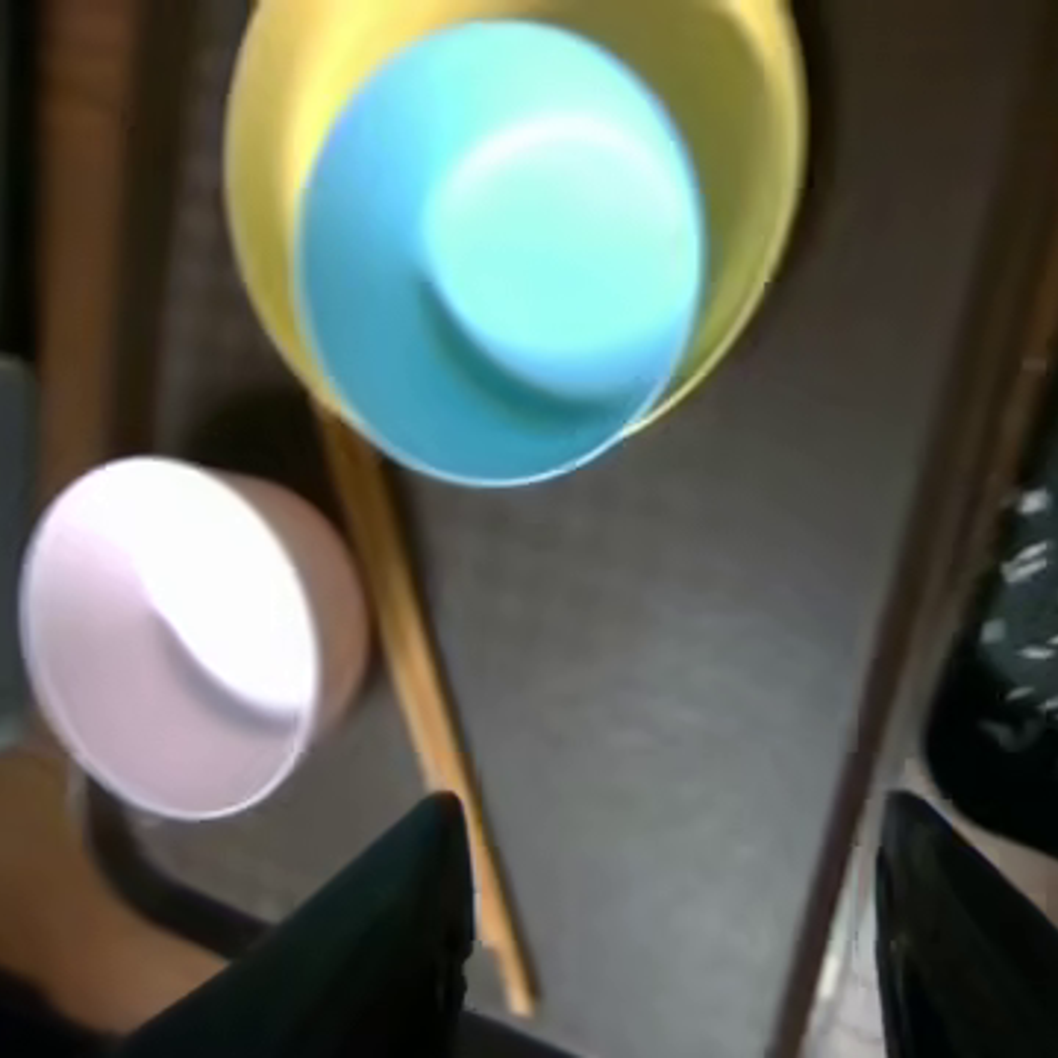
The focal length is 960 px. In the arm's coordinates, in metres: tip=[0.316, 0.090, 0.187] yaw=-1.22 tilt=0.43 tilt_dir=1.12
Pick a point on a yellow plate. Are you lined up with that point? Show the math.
Yellow plate: pixel (712, 48)
Where the gripper would land: (866, 565)
Offset right in the image ≈ -0.047 m
Offset up in the image ≈ 0.146 m
Image right, in the arm's axes = (cos(yaw), sin(yaw)) = (cos(-1.22), sin(-1.22)) = (0.344, -0.939)
Image up, in the arm's axes = (-sin(yaw), cos(yaw)) = (0.939, 0.344)
Move = offset right × image right + offset up × image up = -0.047 × (0.344, -0.939) + 0.146 × (0.939, 0.344) = (0.121, 0.094) m
New position = tip + move = (0.316, 0.090) + (0.121, 0.094) = (0.437, 0.184) m
Length of the move = √(0.121² + 0.094²) = 0.153 m
Lined up (within 0.02 m)? 0.153 ≥ 0.02, so no
